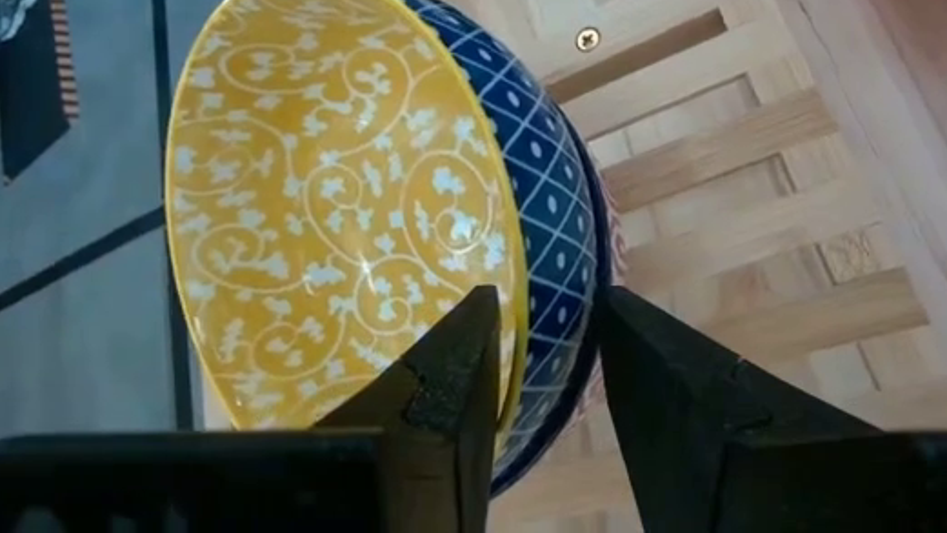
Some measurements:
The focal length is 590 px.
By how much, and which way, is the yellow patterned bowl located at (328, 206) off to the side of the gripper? 63 millimeters left
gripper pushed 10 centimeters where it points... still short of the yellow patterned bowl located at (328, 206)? No
